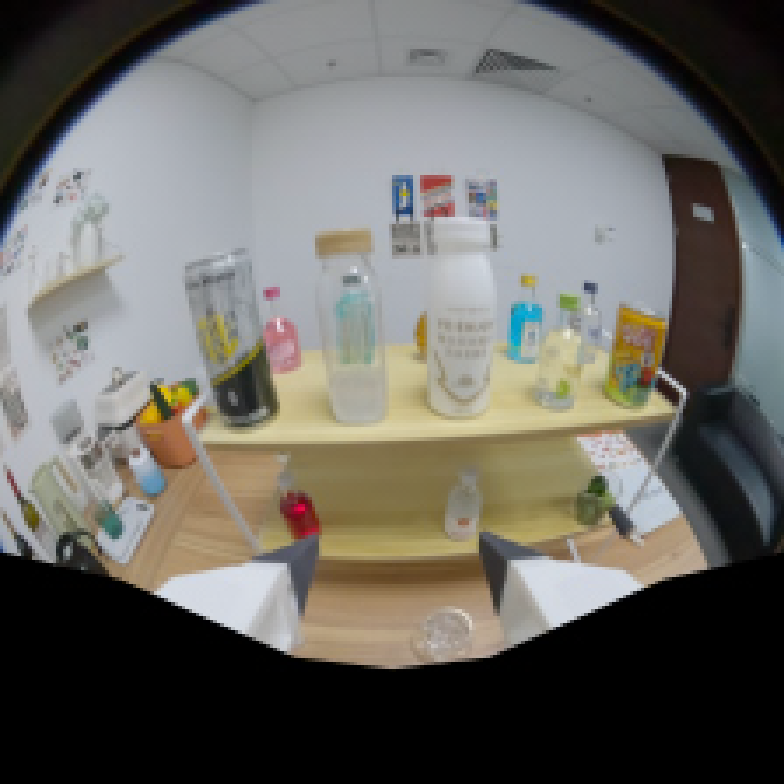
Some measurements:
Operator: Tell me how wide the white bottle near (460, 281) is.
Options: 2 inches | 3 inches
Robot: 2 inches
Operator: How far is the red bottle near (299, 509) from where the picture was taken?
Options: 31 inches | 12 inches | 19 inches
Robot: 12 inches
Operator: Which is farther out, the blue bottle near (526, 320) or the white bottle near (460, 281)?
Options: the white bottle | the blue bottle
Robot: the blue bottle
